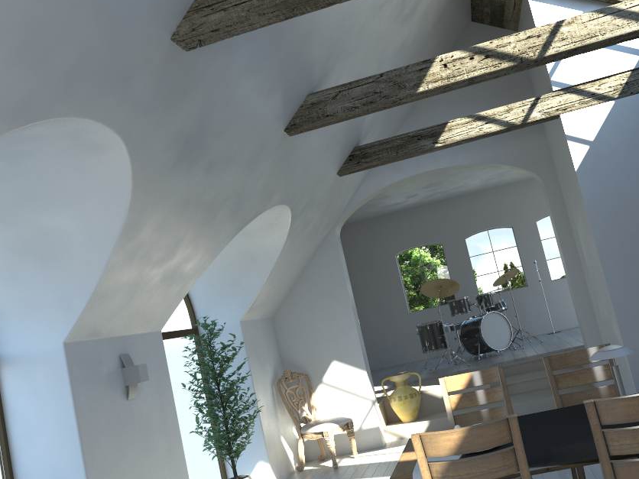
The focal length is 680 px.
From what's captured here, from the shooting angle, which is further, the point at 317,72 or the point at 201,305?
the point at 201,305

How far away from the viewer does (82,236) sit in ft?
13.6

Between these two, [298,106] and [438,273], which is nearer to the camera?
[298,106]

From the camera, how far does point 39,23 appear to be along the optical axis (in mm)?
2632

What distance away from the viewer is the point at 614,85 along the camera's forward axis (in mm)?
6618

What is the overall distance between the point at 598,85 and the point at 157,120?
4777 mm

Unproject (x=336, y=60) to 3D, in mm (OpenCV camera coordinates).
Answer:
(137, -1417, 5361)

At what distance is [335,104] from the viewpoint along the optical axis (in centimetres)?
521

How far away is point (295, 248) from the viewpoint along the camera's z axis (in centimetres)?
758

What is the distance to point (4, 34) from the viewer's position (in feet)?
8.30

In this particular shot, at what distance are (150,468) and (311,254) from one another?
12.8ft

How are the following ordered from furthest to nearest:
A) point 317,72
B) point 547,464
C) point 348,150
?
point 348,150 > point 317,72 > point 547,464

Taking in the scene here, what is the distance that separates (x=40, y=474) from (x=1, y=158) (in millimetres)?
2041

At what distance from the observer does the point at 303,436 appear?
7831 mm

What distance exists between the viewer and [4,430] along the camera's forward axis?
435 centimetres

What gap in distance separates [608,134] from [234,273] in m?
4.08

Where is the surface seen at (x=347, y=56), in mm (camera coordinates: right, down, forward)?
(228, -1491, 5496)

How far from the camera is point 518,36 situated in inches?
194

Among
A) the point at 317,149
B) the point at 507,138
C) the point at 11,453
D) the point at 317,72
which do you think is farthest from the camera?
the point at 507,138

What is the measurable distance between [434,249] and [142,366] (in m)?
9.19

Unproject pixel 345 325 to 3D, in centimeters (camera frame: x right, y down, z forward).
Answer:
(33, 106, 834)

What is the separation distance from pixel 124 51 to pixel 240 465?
5.30 m

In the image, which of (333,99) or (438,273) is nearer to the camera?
(333,99)
